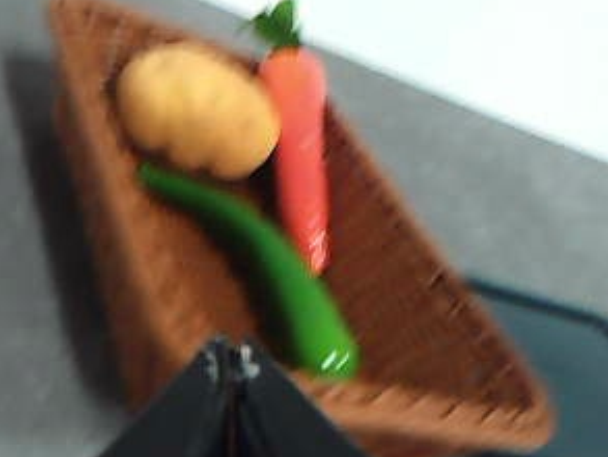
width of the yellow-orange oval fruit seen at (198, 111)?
3.6 inches

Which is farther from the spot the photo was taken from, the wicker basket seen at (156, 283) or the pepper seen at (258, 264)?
The pepper

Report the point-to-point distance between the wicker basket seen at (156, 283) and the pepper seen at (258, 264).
4.9 inches

